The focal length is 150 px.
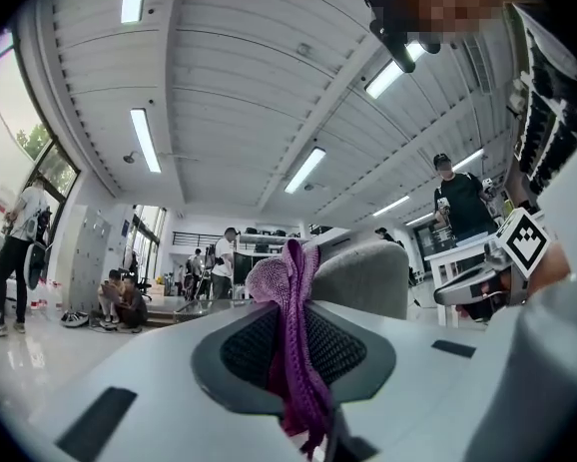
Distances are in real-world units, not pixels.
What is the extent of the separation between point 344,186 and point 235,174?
2.607 metres

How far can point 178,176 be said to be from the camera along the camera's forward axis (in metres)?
2.405

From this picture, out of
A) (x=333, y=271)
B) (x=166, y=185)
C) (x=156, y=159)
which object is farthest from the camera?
(x=166, y=185)

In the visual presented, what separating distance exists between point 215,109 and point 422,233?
748.8 centimetres

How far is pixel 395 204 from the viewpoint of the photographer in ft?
12.119

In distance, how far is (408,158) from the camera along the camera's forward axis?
2578mm

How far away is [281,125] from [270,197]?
1.987 m

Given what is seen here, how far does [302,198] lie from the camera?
397.8cm

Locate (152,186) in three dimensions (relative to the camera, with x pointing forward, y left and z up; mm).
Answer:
(2664, 3108, 995)

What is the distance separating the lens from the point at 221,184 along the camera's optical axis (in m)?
3.096

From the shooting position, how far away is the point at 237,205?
393.1 centimetres

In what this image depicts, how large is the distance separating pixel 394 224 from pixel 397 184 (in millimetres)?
2230

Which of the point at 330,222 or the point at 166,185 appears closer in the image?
the point at 166,185

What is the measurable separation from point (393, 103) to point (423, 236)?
221.44 inches

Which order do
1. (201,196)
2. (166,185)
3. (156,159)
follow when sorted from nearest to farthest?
(156,159) < (166,185) < (201,196)

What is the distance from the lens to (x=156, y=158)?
5.534 ft

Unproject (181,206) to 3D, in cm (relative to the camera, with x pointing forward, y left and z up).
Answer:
(326.1, 266.5, 60.1)

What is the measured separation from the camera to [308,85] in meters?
1.395

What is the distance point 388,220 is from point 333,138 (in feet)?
14.231

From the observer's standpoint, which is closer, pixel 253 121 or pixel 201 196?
pixel 253 121

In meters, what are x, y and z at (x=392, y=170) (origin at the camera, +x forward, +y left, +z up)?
(2.961, -2.447, 1.413)

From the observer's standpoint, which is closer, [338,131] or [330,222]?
[338,131]

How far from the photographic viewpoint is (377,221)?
16.281 ft
